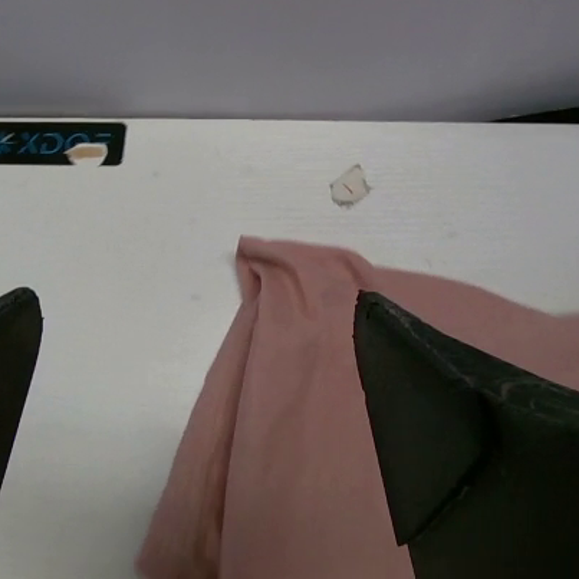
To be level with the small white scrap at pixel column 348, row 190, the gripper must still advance 17.4 cm.
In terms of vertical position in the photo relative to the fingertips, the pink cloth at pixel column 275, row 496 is further down.
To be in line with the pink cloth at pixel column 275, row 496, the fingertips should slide 3.7 cm to the right.
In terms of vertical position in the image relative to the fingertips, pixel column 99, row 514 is further down.
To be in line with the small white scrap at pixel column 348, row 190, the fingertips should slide 9.0 cm to the right.
